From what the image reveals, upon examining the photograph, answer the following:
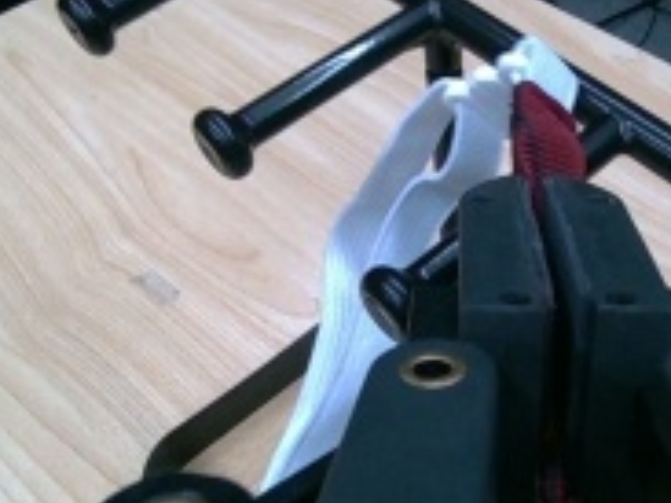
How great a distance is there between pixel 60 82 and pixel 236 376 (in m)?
0.21

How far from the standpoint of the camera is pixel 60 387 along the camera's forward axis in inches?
13.09

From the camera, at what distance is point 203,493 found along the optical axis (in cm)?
6.5

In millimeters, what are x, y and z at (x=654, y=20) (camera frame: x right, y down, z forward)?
(627, -456, 1474)

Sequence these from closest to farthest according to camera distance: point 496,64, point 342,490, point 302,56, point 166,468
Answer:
point 342,490 < point 496,64 < point 166,468 < point 302,56

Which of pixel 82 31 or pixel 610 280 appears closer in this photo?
pixel 610 280

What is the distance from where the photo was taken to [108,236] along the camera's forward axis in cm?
37.8

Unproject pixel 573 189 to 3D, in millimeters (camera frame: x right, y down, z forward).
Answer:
(32, -8, 103)

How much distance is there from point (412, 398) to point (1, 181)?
0.38m

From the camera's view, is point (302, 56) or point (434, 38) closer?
point (434, 38)

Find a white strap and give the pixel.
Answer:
[401,207]

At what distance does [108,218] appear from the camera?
15.16 inches

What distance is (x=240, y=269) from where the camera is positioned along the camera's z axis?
1.170 ft

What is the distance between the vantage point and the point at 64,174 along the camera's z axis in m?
0.41

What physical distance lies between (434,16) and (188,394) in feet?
0.71

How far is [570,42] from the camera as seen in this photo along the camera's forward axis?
430mm

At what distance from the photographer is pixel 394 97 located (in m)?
0.42

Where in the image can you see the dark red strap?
(540,126)

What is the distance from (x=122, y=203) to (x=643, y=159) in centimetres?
30.9
